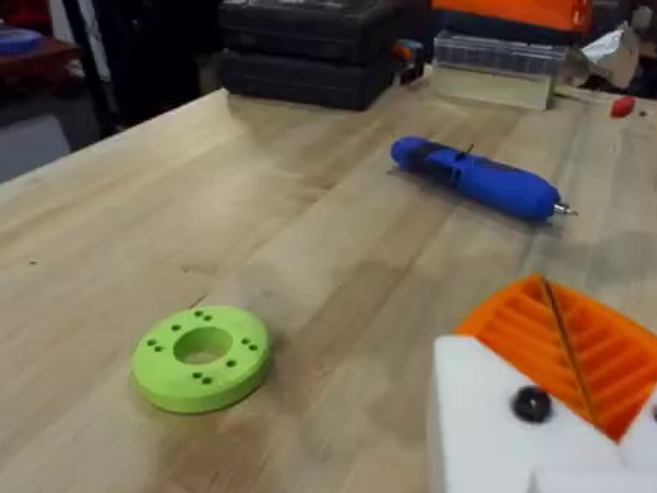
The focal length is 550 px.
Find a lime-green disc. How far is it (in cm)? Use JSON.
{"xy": [200, 355], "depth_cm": 38.6}
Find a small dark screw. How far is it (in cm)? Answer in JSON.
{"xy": [531, 406], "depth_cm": 13.4}
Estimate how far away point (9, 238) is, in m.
0.501
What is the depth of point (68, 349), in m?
0.391
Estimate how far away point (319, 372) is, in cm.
38.3
